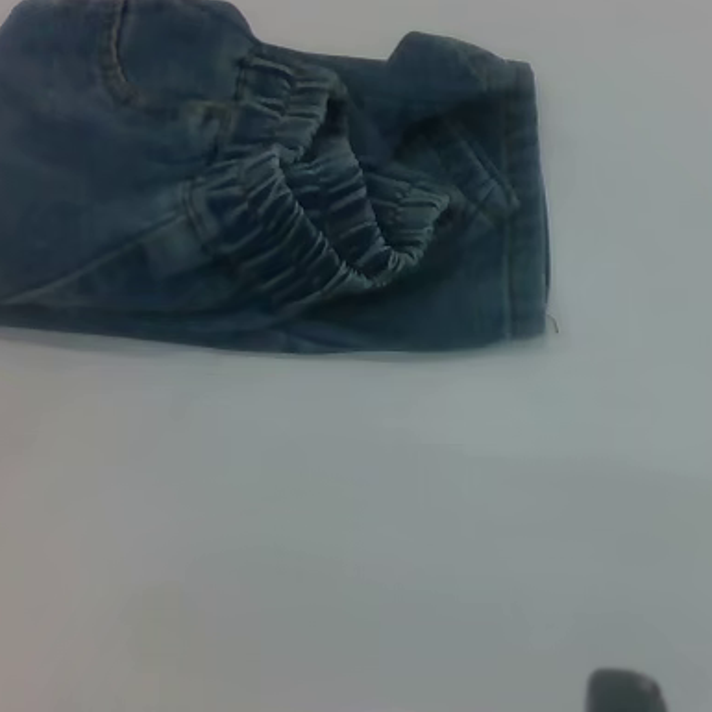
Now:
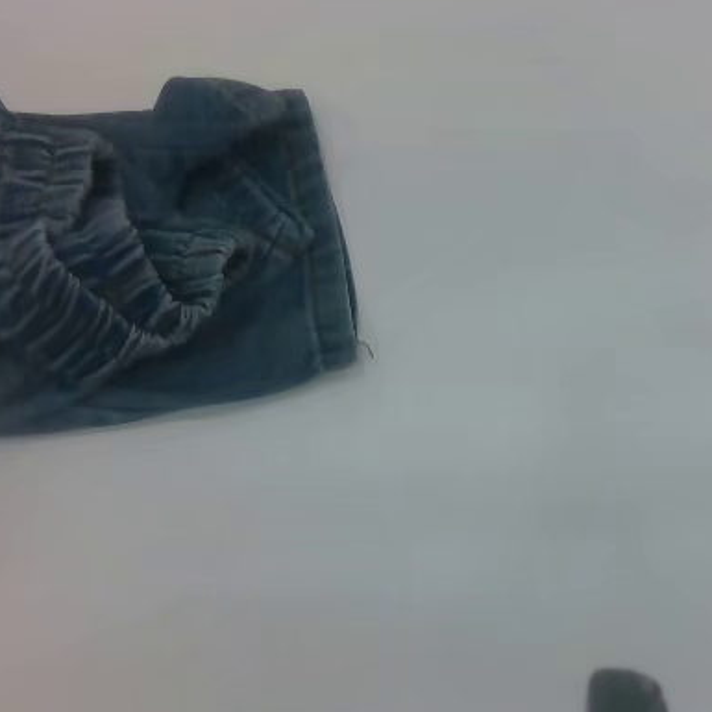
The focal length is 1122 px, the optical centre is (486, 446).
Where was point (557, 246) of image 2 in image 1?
out of view
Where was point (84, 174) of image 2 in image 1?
[319, 110]
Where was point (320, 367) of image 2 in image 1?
[508, 333]
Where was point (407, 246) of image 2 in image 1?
[608, 231]
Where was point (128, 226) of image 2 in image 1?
[356, 166]
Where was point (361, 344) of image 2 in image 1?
[548, 318]
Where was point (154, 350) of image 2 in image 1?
[357, 289]
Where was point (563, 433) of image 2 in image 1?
out of view
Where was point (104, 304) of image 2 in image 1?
[322, 236]
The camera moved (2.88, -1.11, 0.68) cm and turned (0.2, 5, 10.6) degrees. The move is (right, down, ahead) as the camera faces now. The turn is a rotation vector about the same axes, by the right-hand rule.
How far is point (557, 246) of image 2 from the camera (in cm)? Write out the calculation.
Match in image 1: out of view, so can't triangulate
Depth by eye ≈ 53.6 cm
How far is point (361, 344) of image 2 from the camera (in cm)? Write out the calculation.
Match in image 1: (548, 318)
Lens distortion: small
Corrected for the turn = (548, 318) rotated by (-0.2, -5, -10.6) degrees = (426, 322)
Parallax in x = 426 − 361 = 65 px
Pixels from centre = 426 − 486 = -60 px
Depth = (focal length × move right − pixels from centre × move ahead) ÷ parallax = (1122 × 2.88 − (-60) × 0.68) ÷ 65 = (3231.36 − (-40.8)) ÷ 65 = 3272.16 ÷ 65 = 50.3 cm
